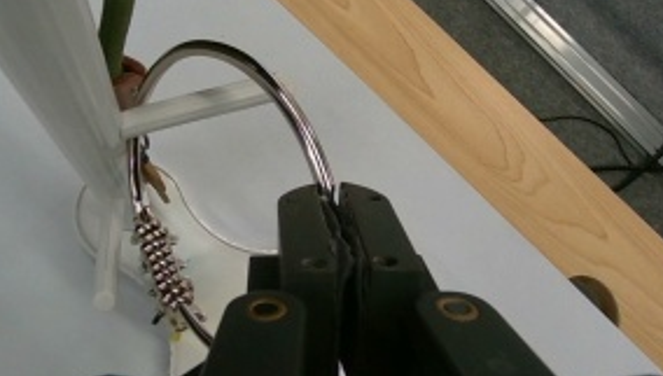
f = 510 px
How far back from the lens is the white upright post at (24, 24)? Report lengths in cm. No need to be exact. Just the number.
8
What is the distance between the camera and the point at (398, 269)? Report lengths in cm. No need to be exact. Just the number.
8
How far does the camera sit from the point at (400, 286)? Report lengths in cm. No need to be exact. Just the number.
8
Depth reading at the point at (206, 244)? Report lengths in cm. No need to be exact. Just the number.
26
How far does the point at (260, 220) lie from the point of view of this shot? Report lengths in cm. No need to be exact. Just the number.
28
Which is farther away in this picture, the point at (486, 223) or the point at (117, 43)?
point at (486, 223)
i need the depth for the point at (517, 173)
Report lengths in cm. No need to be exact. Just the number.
36
